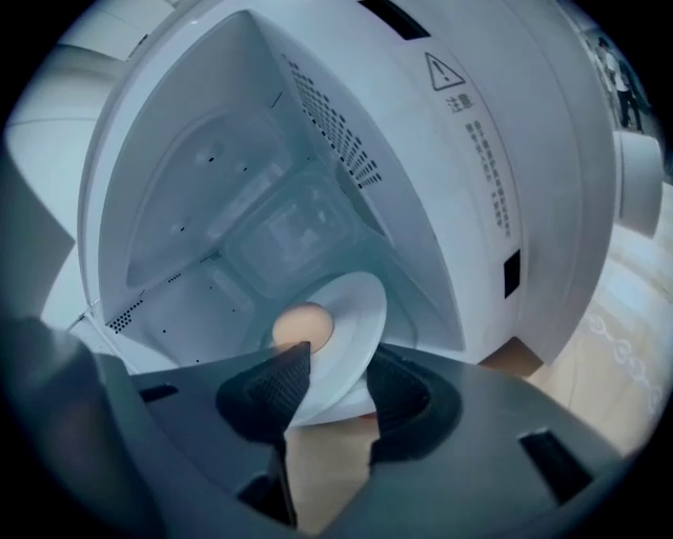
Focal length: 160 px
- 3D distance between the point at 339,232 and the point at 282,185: 13.0 centimeters
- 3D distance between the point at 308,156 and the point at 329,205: 9.1 centimeters
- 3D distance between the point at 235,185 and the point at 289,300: 20.9 centimeters
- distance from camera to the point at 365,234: 28.7 centimeters
